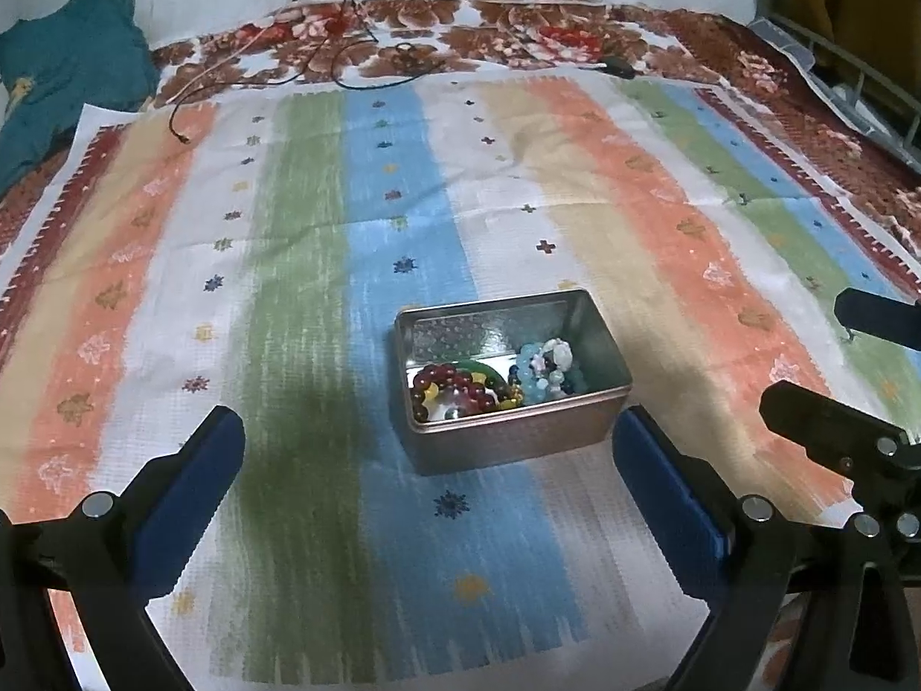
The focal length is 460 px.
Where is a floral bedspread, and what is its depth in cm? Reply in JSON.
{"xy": [495, 26], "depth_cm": 88.5}
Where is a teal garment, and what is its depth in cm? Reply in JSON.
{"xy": [63, 71], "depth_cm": 63.6}
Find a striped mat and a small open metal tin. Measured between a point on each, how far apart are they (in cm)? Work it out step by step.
Striped mat: pixel (309, 316), depth ~ 38.3 cm
Small open metal tin: pixel (599, 349), depth ~ 30.6 cm
Offset across the image ~ 22.4 cm
Depth offset = 38.3 - 30.6 = 7.7 cm
Straight-line distance = sqrt(offset across the image**2 + depth offset**2) = sqrt(22.4**2 + 7.7**2) = 23.7 cm
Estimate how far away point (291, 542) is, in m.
0.247
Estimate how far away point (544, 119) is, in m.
0.643
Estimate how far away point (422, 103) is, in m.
0.678
